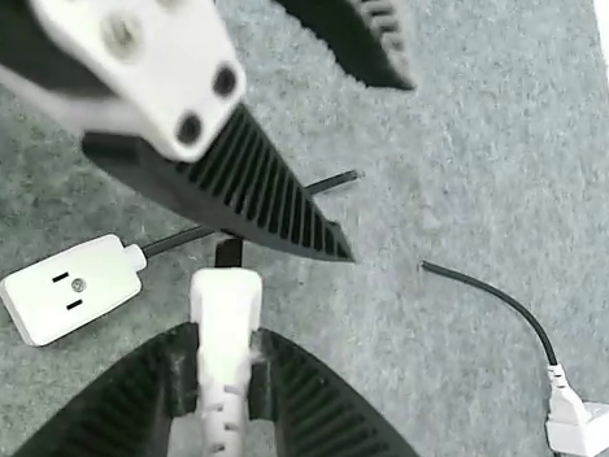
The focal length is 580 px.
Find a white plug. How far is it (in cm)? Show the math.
Position in the image: (73, 287)
Endpoints: (12, 317), (142, 252)
Apparent size = √((142 - 12)² + (317 - 252)²) = 145 px
True size ≈ 5.8 cm
Depth = focal length · true size / apparent size = 580 · 5.8 / 145 = 23.2 cm
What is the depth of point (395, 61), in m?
0.145
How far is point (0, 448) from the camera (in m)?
0.229
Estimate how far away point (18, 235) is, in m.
0.240
